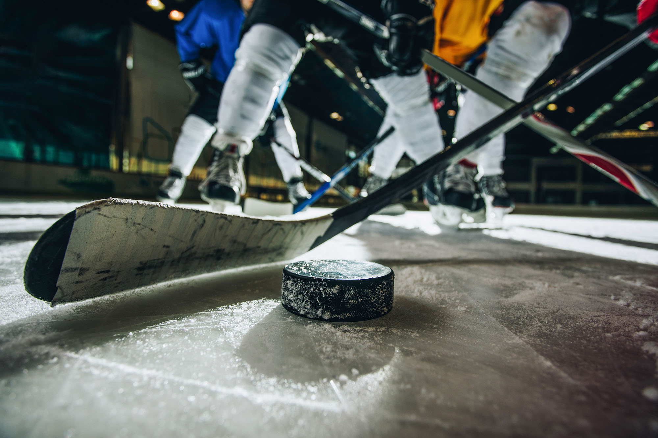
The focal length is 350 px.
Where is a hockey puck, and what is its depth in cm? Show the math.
Pixel: (337, 290)
Opposite edges: (281, 287), (391, 291)
Size in pixels = √((391 − 281)² + (291 − 287)²) = 110 px
True size ≈ 8.7 cm
Distance = focal length × true size / size in pixels = 350 × 8.7 / 110 = 27.7 cm
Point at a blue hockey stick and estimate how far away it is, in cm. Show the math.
Pixel: (342, 171)
Opposite edges: (292, 212), (392, 127)
Size in pixels = √((392 − 292)² + (212 − 127)²) = 131 px
True size ≈ 42.2 cm
Distance = focal length × true size / size in pixels = 350 × 42.2 / 131 = 112.7 cm
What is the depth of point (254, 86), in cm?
57.4
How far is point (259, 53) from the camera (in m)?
0.569
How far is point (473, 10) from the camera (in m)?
0.784
